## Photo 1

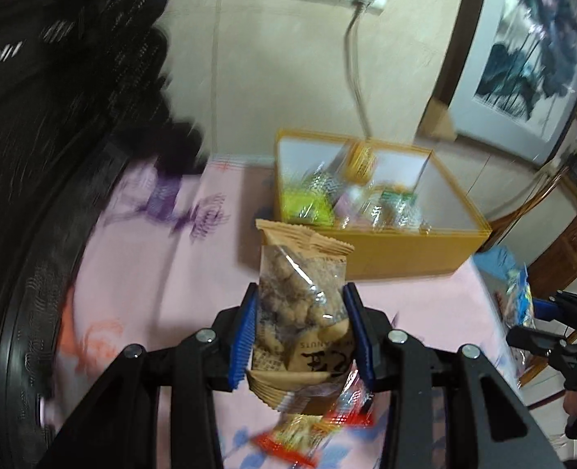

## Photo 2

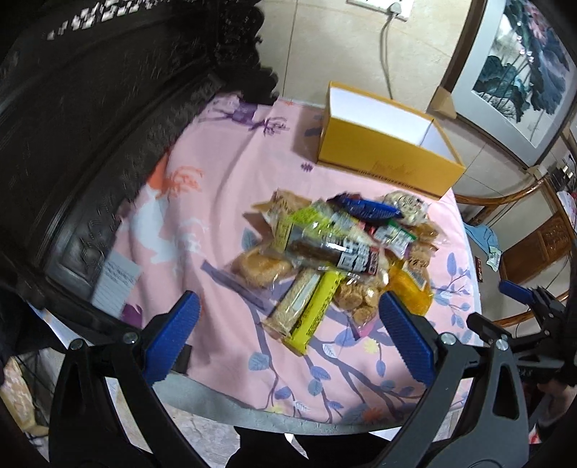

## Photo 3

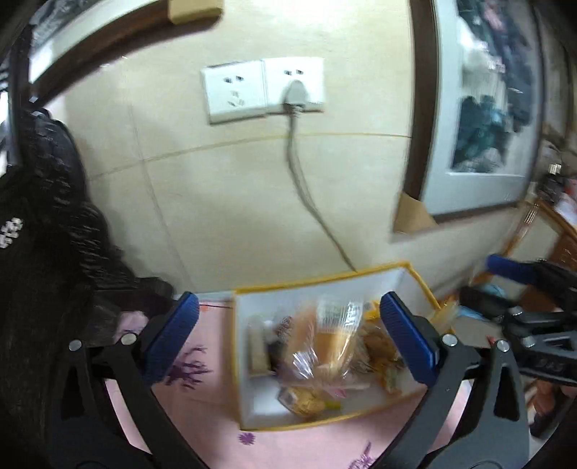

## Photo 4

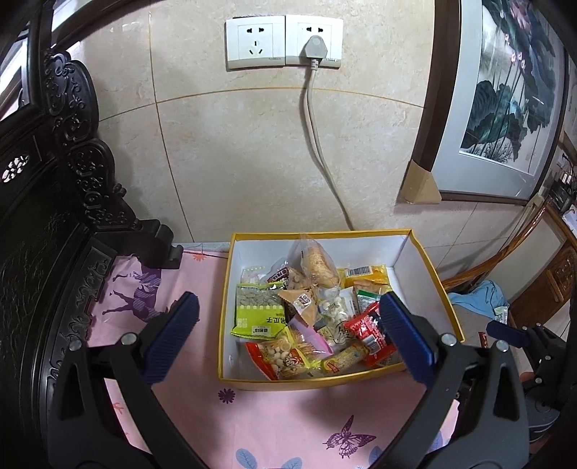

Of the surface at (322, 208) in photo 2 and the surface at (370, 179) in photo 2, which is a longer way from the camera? Of the pair the surface at (322, 208) in photo 2 and the surface at (370, 179) in photo 2, the one farther out is the surface at (370, 179) in photo 2.
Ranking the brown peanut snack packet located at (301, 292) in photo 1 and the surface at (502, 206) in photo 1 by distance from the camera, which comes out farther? Between the brown peanut snack packet located at (301, 292) in photo 1 and the surface at (502, 206) in photo 1, the greater distance from the camera belongs to the surface at (502, 206) in photo 1.
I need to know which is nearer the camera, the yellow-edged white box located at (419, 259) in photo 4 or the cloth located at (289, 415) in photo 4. Between the cloth located at (289, 415) in photo 4 and the yellow-edged white box located at (419, 259) in photo 4, the nearer to the camera turns out to be the cloth.
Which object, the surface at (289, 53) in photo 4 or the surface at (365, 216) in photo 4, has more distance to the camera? In terms of distance to the camera, between the surface at (289, 53) in photo 4 and the surface at (365, 216) in photo 4 the larger belongs to the surface at (365, 216) in photo 4.
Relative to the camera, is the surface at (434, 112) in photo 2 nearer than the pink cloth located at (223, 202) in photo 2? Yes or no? no
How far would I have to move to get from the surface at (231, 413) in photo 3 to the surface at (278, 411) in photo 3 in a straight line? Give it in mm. The segment joining the surface at (231, 413) in photo 3 and the surface at (278, 411) in photo 3 has a length of 80 mm.
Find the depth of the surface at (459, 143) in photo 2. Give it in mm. The surface at (459, 143) in photo 2 has a depth from the camera of 615 mm.
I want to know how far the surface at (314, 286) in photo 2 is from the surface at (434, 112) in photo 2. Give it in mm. The distance of the surface at (314, 286) in photo 2 from the surface at (434, 112) in photo 2 is about 712 mm.
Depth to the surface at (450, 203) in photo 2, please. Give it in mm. The surface at (450, 203) in photo 2 is at a depth of 467 mm.
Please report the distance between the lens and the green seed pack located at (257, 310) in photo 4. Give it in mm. The camera is separated from the green seed pack located at (257, 310) in photo 4 by 314 mm.
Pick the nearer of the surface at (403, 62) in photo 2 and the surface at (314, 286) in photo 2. In the comparison between the surface at (403, 62) in photo 2 and the surface at (314, 286) in photo 2, the closer to the camera is the surface at (314, 286) in photo 2.
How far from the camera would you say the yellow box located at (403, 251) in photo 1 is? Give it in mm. The depth of the yellow box located at (403, 251) in photo 1 is 310 mm.
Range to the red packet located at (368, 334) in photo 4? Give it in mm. The red packet located at (368, 334) in photo 4 lies at roughly 281 mm from the camera.
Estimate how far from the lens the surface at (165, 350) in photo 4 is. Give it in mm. Measured from the camera, the surface at (165, 350) in photo 4 is 74 mm away.
